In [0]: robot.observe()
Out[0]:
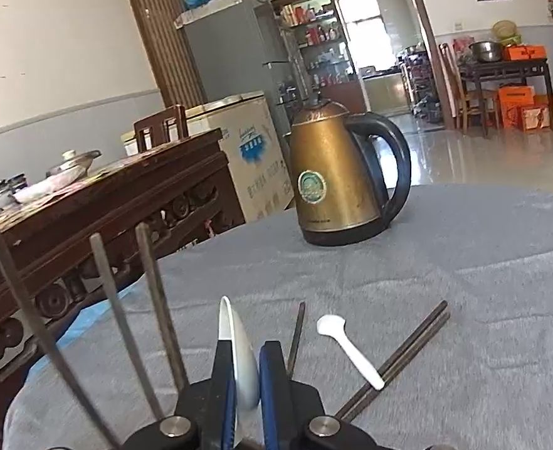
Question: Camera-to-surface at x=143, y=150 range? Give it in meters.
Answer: 1.72 m.

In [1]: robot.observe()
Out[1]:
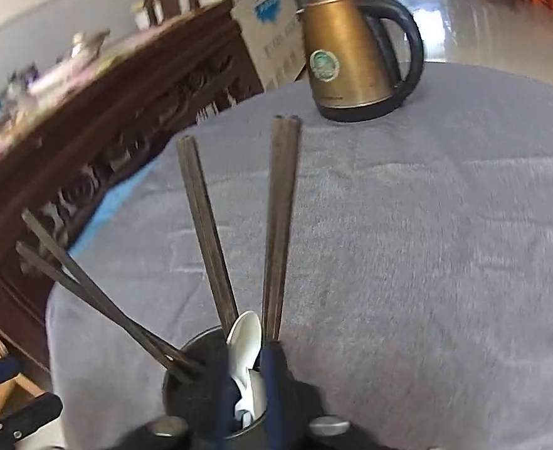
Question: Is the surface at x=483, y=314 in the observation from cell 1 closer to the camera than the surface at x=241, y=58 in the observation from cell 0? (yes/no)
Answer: Yes.

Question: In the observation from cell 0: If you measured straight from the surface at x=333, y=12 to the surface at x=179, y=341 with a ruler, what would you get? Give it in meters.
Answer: 4.80 m.

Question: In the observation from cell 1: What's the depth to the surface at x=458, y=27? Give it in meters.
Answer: 2.62 m.

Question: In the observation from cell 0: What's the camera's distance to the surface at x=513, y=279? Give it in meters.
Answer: 0.39 m.

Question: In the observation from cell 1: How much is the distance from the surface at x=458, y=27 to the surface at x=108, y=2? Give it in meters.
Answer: 2.59 m.

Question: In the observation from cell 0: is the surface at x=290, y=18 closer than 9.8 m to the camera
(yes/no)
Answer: Yes.

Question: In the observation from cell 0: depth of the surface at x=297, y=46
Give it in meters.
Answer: 4.33 m.

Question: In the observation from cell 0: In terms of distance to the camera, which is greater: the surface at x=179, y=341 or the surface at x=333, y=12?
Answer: The surface at x=333, y=12.

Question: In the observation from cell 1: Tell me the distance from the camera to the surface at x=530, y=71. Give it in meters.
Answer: 1.84 m.

